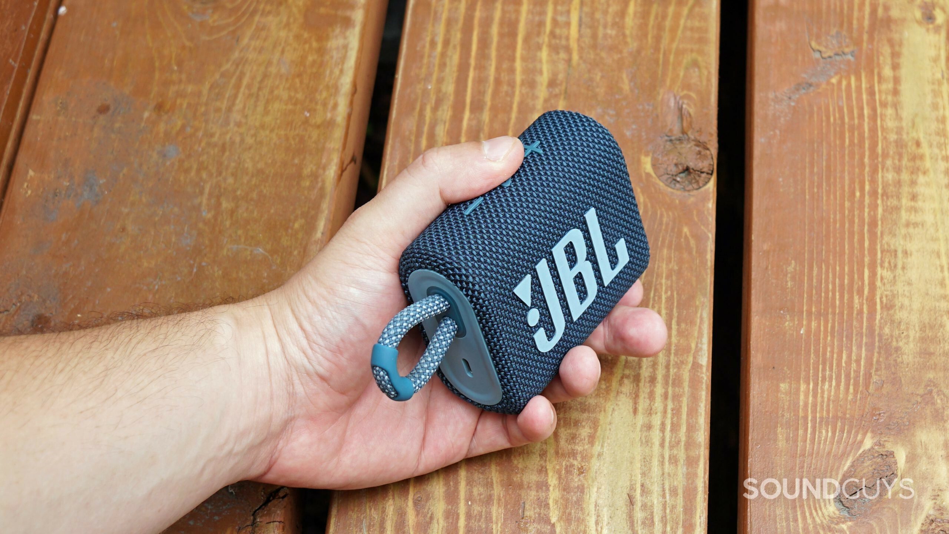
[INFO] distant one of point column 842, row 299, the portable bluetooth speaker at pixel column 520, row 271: point column 842, row 299
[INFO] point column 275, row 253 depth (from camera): 41.8 centimetres
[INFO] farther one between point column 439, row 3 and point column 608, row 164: point column 439, row 3
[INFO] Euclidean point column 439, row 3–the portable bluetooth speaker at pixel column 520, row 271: 16.4 centimetres
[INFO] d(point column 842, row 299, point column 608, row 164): 11.3 centimetres
